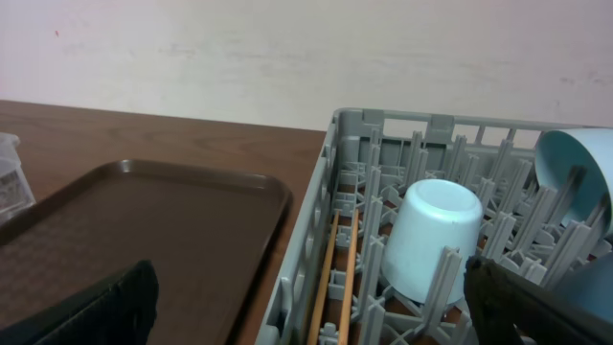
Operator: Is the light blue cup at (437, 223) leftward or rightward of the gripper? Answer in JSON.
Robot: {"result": "right"}
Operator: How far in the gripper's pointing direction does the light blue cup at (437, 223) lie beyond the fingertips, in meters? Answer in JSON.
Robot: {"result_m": 0.120}
